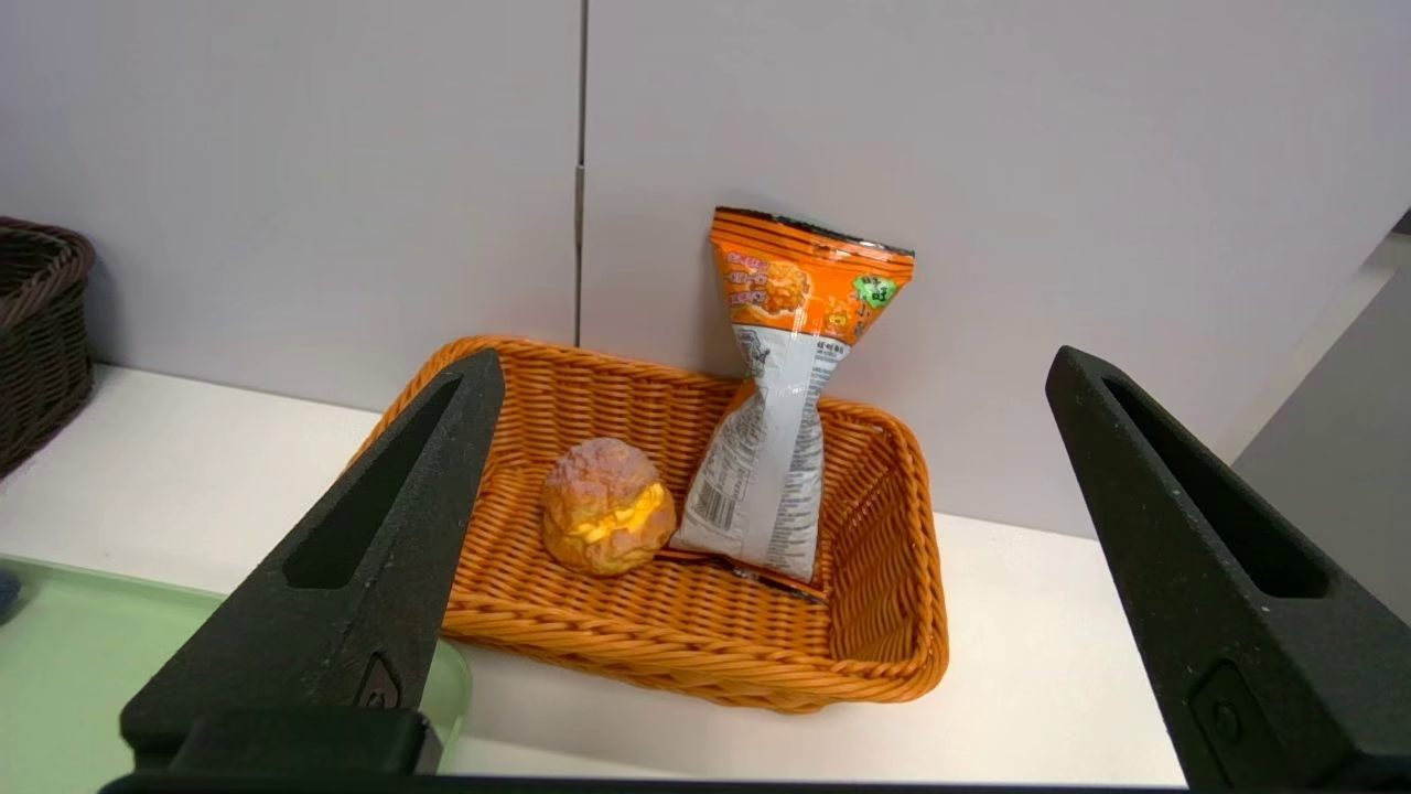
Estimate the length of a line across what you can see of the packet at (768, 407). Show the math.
Real size ≈ 18.6 cm
Edge pixels: (728, 556), (817, 227)
Size in pixels = √((817 − 728)² + (556 − 227)²) = 341 px
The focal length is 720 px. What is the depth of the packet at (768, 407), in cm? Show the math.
Depth = focal length × real size / size in pixels = 720 × 18.6 / 341 = 39.3 cm
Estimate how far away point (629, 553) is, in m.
0.398
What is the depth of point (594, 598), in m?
0.402
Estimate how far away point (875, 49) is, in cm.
32.4
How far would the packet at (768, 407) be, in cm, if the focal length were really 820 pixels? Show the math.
Depth = focal length × real size / size in pixels = 820 × 18.6 / 341 = 44.7 cm
